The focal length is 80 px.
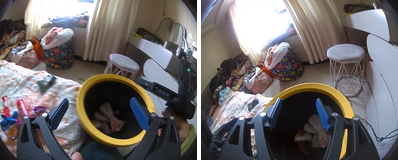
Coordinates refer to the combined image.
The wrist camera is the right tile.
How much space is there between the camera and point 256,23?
1.256 meters

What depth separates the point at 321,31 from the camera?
86.2cm

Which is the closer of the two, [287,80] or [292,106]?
[292,106]

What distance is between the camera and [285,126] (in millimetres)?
261

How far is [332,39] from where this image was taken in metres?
0.866

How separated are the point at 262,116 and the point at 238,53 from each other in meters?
2.658

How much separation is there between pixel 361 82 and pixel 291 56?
37.74 inches

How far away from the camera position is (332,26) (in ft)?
2.324

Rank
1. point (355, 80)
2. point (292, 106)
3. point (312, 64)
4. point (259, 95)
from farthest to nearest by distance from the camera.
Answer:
point (312, 64)
point (355, 80)
point (259, 95)
point (292, 106)

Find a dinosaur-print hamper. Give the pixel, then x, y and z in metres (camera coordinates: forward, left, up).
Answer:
(289, 69), at (1.105, 0.137, 0.173)

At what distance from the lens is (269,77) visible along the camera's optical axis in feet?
4.911

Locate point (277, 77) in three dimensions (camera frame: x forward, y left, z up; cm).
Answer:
(128.3, 38.3, 6.1)

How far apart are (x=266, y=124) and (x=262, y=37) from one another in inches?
81.15

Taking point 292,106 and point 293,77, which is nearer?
point 292,106

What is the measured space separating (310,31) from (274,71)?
0.823 metres

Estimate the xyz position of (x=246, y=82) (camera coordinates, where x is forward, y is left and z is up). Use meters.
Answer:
(1.187, 0.998, -0.025)

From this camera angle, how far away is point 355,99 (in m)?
0.588

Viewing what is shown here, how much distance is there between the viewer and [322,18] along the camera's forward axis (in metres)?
0.714
